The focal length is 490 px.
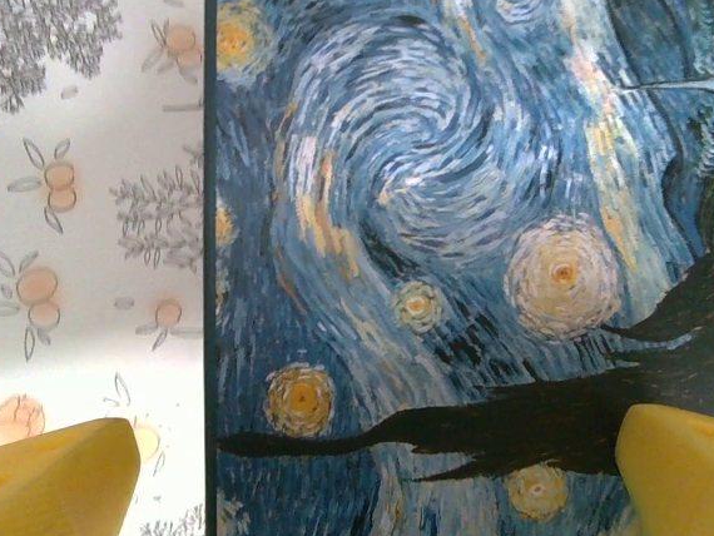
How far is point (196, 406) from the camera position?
0.525 ft

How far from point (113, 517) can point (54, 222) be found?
0.361 feet

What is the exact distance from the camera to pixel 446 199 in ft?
0.305

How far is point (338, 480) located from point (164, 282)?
99 millimetres

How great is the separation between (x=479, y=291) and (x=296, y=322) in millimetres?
35

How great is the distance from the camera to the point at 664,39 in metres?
0.096

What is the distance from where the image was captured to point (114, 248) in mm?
163

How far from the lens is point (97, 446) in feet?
0.275

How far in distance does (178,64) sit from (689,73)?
0.151 m

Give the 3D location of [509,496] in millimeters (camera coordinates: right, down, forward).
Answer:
(29, 44, 94)

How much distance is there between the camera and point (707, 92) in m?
0.095

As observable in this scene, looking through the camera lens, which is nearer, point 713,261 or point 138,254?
point 713,261

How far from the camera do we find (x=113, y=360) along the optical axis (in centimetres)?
16.0

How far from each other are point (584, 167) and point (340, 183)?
0.157 feet

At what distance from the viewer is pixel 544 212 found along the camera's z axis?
0.093 m

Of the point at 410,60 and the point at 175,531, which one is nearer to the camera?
the point at 410,60

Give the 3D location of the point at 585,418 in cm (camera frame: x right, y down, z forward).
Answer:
(4.3, 2.9, 9.1)

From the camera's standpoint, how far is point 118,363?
0.160 m

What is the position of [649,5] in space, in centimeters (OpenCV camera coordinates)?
(6.0, -5.4, 9.6)

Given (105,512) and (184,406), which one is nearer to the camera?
(105,512)

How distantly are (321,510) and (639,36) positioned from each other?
0.113 meters
